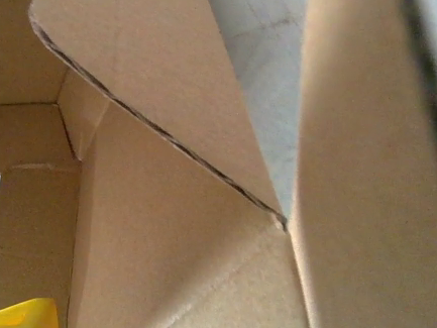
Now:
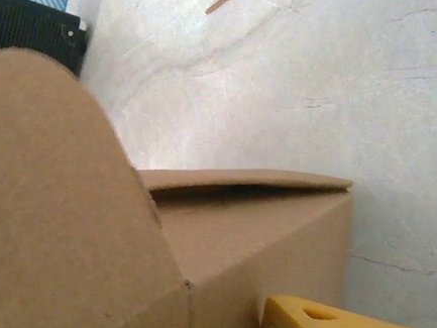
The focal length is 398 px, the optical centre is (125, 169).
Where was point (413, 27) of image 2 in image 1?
out of view
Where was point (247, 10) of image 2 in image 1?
out of view
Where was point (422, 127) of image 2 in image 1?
out of view
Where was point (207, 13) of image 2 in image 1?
out of view
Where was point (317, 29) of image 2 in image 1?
out of view
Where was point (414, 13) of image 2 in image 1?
out of view
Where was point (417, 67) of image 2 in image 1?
out of view
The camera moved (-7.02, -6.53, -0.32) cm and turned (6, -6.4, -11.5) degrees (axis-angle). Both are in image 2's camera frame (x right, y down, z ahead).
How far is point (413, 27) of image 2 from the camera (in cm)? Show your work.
In image 1: out of view, so can't triangulate
Depth ≈ 18.7 cm
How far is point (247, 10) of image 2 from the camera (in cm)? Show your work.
In image 1: out of view, so can't triangulate
Depth ≈ 28.5 cm
